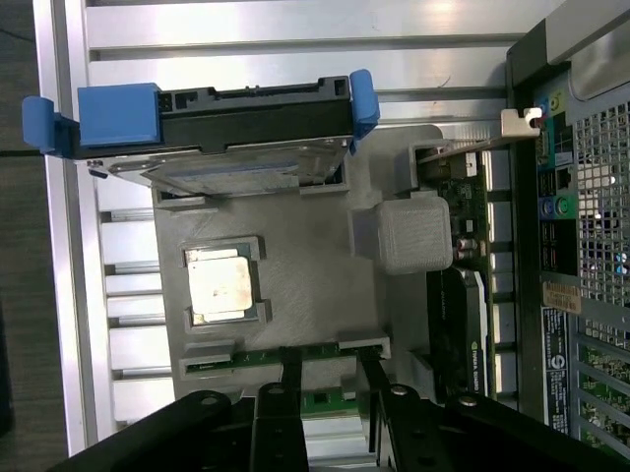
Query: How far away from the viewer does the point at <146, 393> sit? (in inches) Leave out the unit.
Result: 11.5
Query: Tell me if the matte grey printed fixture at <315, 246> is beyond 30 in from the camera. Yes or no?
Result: No
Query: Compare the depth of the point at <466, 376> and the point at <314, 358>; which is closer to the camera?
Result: point at <466, 376>
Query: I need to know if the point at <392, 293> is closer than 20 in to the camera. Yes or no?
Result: Yes
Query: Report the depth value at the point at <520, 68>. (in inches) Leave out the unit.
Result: 10.7
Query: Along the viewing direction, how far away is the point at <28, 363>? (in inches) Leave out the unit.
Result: 43.9
